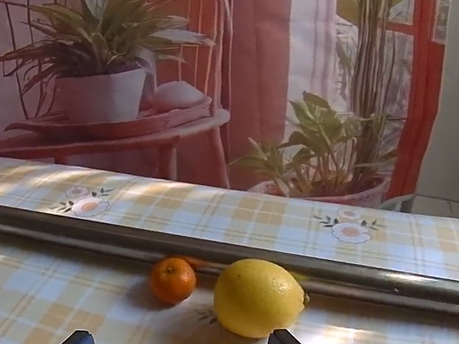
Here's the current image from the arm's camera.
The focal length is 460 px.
How wide is the lemon at pixel (258,299) from the gripper's point of view?
=> 2.4in
Tell me the distance from the viewpoint to the long metal pole at pixel (323,277).
=> 13.1in
